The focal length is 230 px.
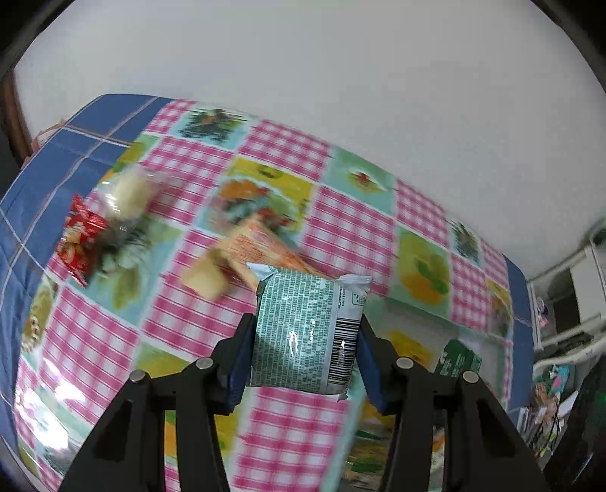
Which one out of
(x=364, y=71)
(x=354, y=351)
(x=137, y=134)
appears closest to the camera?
(x=354, y=351)

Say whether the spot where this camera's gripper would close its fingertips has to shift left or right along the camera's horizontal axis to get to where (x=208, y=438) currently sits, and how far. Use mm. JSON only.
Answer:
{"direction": "left", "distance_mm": 24}

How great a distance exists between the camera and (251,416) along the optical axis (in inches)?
7.00

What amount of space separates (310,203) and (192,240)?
0.490ft

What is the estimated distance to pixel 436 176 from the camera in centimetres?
33.9

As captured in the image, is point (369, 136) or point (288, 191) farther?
point (369, 136)

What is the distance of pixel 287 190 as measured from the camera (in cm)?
28.6

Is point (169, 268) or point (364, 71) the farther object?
point (364, 71)

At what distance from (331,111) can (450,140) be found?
0.195m

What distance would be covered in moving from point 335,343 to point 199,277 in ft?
0.471

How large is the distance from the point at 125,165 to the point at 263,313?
0.306m

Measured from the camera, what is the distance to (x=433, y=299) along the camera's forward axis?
29.1 cm

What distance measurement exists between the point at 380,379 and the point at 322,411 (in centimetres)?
16.6

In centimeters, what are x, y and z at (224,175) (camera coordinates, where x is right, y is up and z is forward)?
(-9.8, 10.7, 26.9)

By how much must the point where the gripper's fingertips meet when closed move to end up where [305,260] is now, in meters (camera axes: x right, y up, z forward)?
(0.005, 0.035, 0.129)

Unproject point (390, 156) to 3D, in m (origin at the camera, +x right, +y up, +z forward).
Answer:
(0.145, 0.170, 0.337)

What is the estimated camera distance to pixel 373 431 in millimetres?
187

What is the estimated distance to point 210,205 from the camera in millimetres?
250

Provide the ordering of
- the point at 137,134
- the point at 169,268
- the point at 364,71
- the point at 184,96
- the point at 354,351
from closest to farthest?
the point at 354,351, the point at 169,268, the point at 364,71, the point at 137,134, the point at 184,96

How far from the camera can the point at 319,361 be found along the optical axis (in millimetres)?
100

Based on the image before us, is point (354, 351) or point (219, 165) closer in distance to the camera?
point (354, 351)

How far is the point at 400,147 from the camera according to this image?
0.317 m

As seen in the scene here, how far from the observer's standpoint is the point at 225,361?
0.253 ft

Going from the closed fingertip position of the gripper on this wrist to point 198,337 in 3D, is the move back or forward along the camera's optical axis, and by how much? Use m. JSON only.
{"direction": "forward", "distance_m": 0.064}

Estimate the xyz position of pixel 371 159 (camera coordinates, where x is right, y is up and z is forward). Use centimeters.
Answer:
(11.6, 16.8, 35.1)

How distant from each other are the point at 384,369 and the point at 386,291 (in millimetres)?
211

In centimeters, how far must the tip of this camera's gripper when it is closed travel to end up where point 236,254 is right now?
10.6
